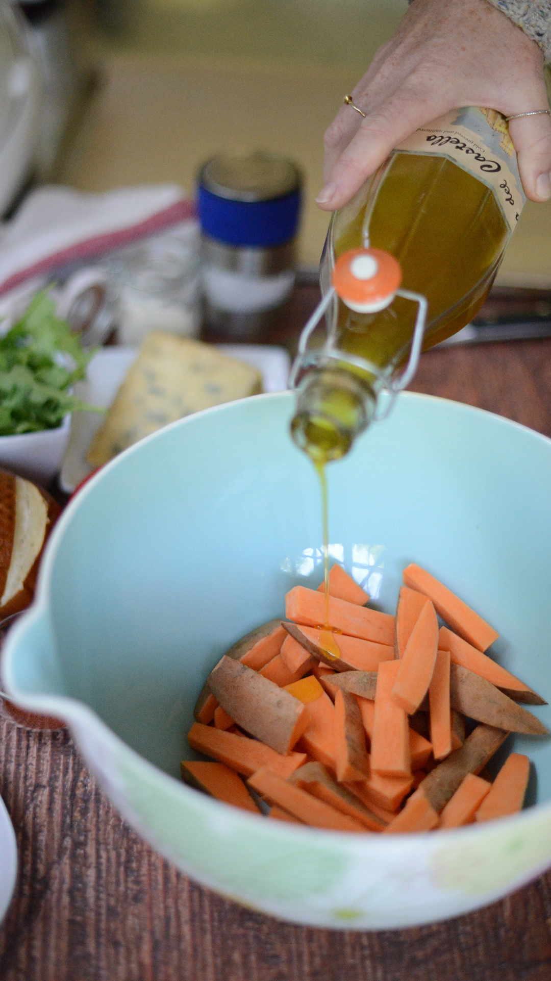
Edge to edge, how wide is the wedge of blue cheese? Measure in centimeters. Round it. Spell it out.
Six centimetres
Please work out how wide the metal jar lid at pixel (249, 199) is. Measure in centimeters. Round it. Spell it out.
Eight centimetres
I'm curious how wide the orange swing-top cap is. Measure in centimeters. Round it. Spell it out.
Three centimetres
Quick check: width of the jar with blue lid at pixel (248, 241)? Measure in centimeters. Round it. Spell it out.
Seven centimetres
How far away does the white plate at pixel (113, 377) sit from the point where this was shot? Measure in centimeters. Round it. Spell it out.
Seventy-nine centimetres
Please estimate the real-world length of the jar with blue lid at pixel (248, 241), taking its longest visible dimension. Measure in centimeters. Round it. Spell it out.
Fourteen centimetres
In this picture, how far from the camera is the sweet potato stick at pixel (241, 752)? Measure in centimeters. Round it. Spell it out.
Fifty-three centimetres
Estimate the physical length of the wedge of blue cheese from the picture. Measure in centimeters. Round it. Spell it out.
Thirteen centimetres
